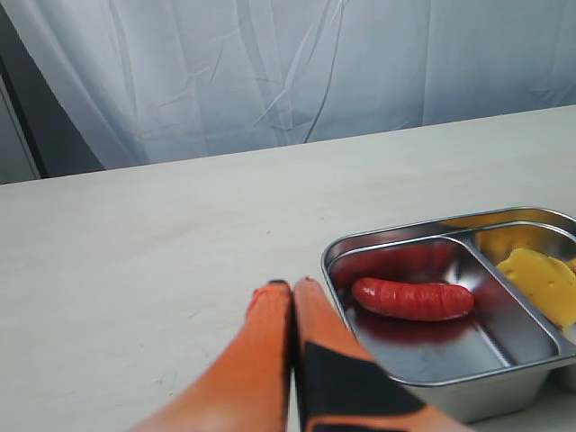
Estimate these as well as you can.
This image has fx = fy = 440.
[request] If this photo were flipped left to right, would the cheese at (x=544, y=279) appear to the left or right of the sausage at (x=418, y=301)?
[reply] left
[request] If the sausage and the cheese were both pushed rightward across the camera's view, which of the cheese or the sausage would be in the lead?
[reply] the cheese
